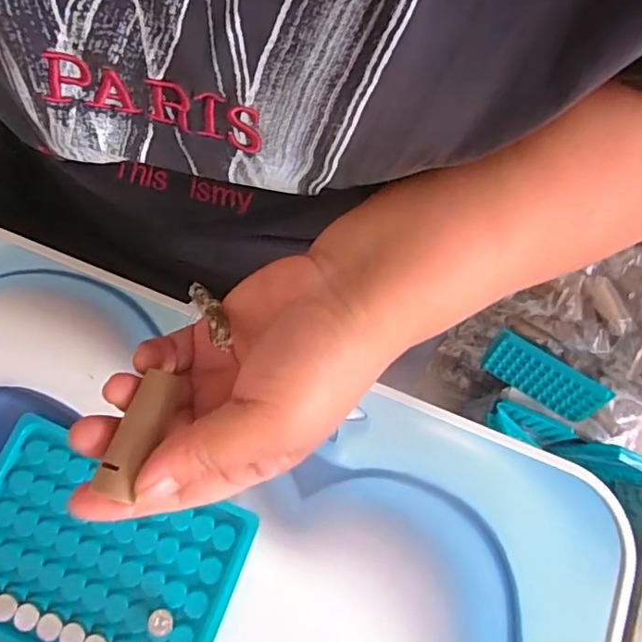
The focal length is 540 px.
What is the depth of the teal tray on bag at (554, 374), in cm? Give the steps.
Opposite edges: (489, 346), (601, 410)
Real size ≈ 15.2 cm
Size in pixels = sqrt((601 - 489)^2 + (410 - 346)^2) = 129 px
Distance = focal length * real size / size in pixels = 540 * 15.2 / 129 = 63.6 cm
